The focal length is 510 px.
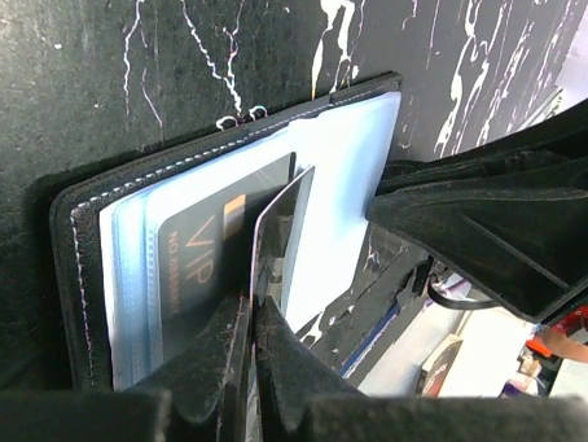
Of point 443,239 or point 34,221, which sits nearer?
point 34,221

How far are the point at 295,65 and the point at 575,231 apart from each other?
12.0 centimetres

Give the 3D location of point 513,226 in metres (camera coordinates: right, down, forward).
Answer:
(0.083, 0.002, 0.197)

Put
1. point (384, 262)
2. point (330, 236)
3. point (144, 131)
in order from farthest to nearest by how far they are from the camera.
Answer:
point (384, 262)
point (330, 236)
point (144, 131)

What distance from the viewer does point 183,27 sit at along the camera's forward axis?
0.10 meters

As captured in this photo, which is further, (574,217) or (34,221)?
(574,217)

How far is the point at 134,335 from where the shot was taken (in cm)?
11.7

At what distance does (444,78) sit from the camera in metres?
0.26

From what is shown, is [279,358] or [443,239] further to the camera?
[443,239]

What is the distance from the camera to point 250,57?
127mm

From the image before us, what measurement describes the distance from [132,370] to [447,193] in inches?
5.17

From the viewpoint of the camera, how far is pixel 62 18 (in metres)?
0.08

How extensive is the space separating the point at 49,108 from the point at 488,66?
0.991 ft

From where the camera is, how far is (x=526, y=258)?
197 mm

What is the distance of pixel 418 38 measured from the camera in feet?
0.70

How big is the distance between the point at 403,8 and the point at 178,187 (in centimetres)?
12.1

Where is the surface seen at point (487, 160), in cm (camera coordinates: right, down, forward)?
(7.5, -2.3, 20.3)

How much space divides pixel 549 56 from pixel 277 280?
44.6 centimetres

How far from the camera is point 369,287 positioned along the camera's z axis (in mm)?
316

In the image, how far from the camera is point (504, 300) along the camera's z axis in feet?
0.69

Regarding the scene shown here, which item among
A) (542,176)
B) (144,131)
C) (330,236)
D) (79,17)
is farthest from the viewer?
(330,236)

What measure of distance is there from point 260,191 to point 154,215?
0.04 meters

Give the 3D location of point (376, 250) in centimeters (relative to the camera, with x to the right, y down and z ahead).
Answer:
(4.6, 1.7, 29.0)
